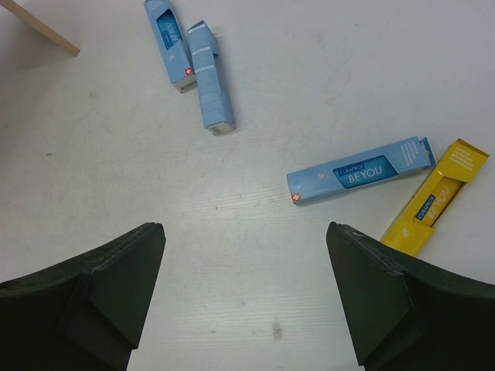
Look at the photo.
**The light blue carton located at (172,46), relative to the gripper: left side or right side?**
Left.

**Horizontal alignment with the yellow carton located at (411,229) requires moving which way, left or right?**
Right.

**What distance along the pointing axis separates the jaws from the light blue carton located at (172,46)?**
0.367 m.

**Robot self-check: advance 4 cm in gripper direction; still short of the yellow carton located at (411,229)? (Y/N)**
Y.

